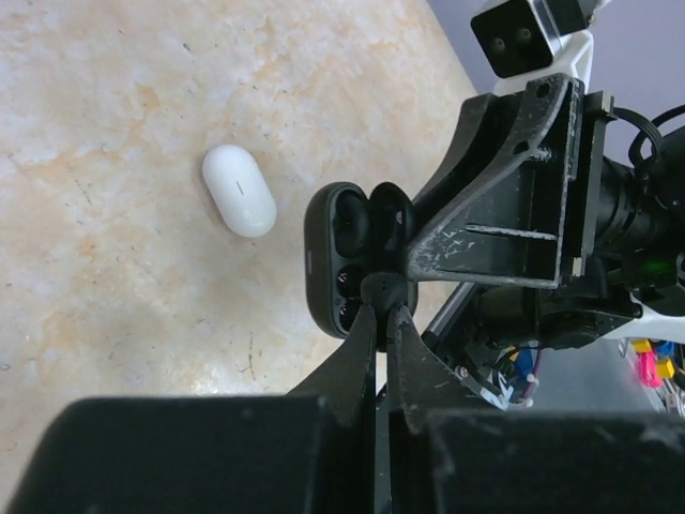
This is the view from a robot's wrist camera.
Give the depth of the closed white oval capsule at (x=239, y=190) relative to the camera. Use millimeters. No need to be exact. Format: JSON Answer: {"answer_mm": 321}
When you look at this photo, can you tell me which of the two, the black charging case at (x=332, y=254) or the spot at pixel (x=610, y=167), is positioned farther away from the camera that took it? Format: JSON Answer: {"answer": "spot at pixel (x=610, y=167)"}
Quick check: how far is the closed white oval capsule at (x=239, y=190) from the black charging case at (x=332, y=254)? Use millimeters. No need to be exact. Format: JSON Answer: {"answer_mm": 152}
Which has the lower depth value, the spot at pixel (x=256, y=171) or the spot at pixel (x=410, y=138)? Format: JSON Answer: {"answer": "spot at pixel (x=256, y=171)"}
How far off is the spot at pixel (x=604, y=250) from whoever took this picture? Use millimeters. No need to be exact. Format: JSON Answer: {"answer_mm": 273}
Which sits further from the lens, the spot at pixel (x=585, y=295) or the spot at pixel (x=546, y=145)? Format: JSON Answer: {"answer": "spot at pixel (x=585, y=295)"}
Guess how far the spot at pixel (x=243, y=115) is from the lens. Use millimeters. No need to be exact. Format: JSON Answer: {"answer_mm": 368}
